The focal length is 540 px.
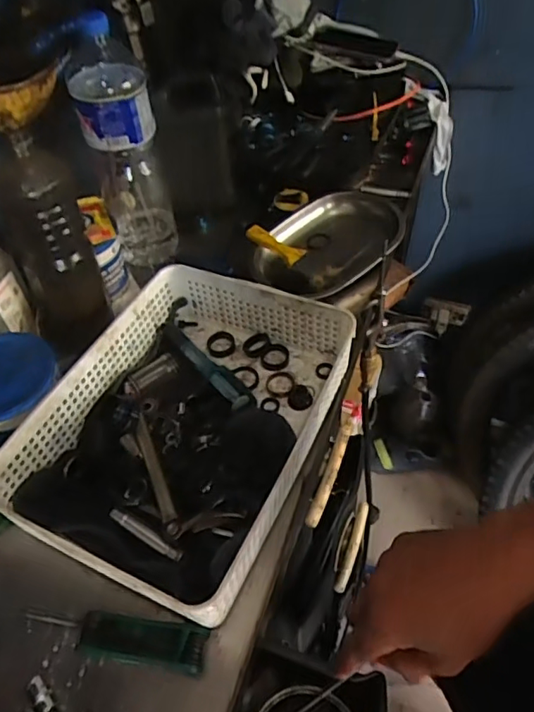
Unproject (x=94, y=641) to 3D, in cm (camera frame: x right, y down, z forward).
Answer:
(-14.2, 23.3, 44.2)

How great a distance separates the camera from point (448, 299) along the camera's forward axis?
138.3 cm

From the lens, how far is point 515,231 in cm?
117.7

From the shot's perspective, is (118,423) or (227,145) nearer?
(118,423)

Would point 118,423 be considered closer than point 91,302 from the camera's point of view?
Yes

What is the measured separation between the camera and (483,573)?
1.185 feet

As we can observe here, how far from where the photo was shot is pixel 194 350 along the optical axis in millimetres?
629

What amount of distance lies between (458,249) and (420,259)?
131mm

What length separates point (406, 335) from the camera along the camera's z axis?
4.566 ft

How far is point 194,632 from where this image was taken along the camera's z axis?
0.437 meters

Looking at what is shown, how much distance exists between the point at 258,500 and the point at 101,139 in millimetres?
437

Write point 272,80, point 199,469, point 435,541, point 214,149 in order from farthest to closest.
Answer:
point 272,80
point 214,149
point 199,469
point 435,541

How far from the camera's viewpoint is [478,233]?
121.4cm

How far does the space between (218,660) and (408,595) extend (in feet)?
0.589

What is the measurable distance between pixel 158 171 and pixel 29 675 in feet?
1.977

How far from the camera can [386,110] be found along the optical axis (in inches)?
35.04

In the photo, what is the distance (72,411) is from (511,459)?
0.884 m

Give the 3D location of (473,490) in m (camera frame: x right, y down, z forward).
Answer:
(0.518, 0.339, 1.357)

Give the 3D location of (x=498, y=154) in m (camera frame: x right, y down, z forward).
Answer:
(0.437, -0.380, 1.019)

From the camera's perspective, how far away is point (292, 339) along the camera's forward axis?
2.094 ft

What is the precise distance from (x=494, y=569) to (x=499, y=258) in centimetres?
103.1

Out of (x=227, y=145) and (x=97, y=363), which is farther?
(x=227, y=145)

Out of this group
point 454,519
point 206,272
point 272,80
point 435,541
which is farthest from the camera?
point 454,519
